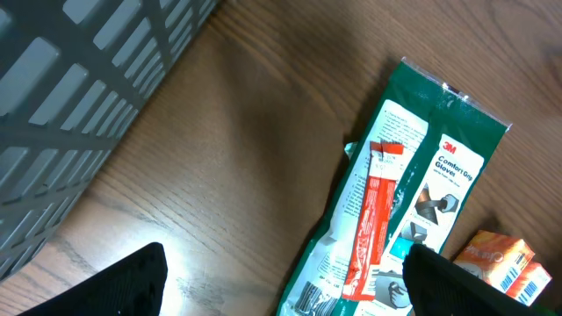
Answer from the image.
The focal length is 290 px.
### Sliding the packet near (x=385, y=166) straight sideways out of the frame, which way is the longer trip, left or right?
left

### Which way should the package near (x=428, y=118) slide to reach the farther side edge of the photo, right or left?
left

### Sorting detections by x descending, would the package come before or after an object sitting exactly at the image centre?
before

